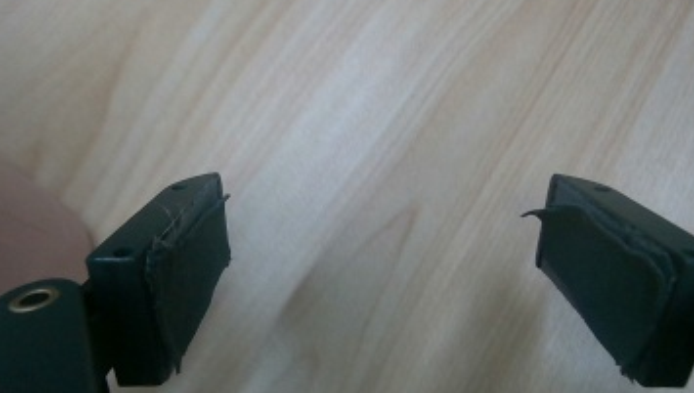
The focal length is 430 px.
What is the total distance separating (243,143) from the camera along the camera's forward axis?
14.2 centimetres

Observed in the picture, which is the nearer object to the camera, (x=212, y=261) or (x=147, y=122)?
(x=212, y=261)

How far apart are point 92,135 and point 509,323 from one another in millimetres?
152

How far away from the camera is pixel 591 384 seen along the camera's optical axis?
100 mm

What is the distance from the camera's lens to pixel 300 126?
0.464 ft

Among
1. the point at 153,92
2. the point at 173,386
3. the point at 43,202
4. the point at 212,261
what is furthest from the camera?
the point at 153,92

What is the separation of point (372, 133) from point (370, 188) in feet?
0.063

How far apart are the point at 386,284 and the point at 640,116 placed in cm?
9.0

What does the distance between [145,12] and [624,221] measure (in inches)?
7.29

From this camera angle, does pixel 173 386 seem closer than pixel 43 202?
Yes

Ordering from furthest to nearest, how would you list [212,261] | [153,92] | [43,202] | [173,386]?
[153,92] > [43,202] > [173,386] > [212,261]

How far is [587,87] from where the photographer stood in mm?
131

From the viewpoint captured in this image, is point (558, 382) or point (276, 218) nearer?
point (558, 382)

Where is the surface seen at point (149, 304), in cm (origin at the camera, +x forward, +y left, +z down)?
(6.9, 3.2, 1.8)

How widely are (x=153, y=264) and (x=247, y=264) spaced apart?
57 mm

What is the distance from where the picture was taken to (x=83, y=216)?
0.463ft

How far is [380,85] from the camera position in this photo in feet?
0.469

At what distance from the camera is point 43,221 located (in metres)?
0.126

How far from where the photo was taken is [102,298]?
0.223 ft

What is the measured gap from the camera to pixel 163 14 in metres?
0.174

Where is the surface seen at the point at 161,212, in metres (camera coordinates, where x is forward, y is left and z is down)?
(0.082, 0.036, 0.003)

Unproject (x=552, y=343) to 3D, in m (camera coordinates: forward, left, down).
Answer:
(0.105, -0.052, 0.037)

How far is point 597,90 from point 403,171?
6.5 centimetres
